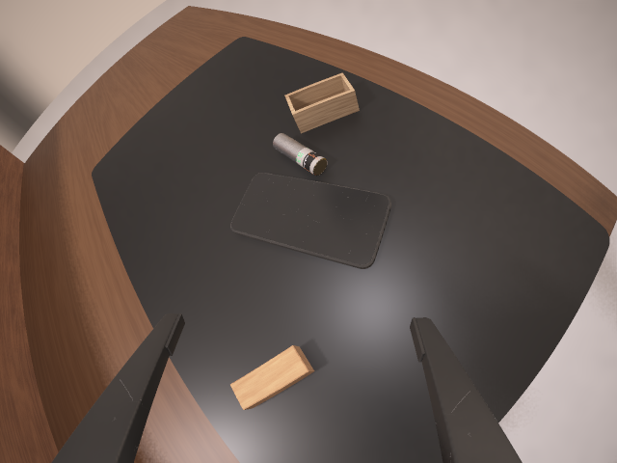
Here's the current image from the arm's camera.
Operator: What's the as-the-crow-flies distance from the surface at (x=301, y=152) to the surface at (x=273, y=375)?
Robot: 8.8 in
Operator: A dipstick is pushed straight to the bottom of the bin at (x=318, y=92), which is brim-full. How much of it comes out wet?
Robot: 1.2 in
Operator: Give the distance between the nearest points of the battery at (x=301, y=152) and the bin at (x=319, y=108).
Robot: 0.7 in
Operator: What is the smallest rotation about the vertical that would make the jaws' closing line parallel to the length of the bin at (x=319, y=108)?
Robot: 17 deg
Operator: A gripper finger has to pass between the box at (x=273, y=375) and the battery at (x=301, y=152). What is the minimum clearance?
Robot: 6.8 in
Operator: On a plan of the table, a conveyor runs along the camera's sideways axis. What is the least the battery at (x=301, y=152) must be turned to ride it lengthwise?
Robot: 46 deg
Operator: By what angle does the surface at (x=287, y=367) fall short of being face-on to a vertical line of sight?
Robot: 0 deg
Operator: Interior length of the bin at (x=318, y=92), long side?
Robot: 2.7 in
